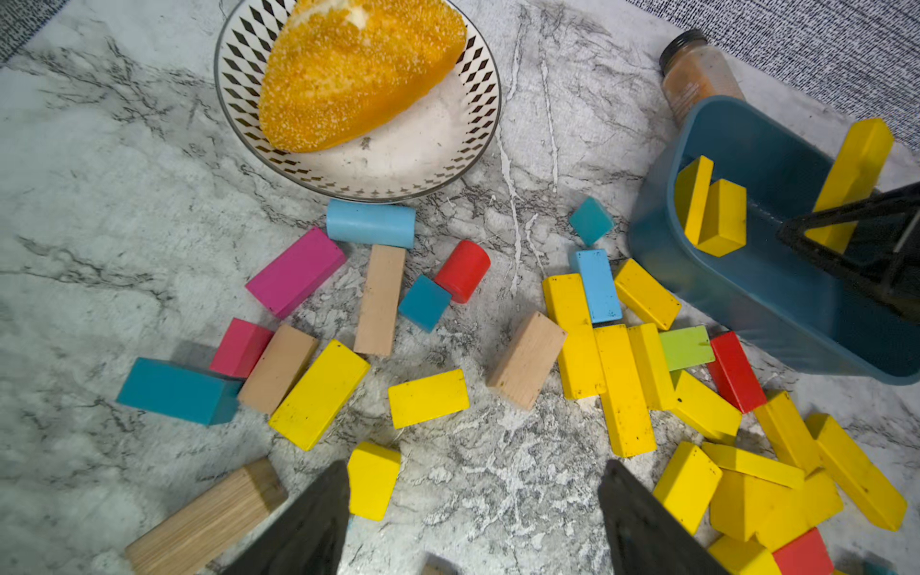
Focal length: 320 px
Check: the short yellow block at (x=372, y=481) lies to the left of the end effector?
Yep.

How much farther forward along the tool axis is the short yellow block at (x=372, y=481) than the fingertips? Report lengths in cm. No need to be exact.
6 centimeters more.

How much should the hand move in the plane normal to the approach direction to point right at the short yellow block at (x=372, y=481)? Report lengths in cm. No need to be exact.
Move 6 centimeters to the left and 8 centimeters down.

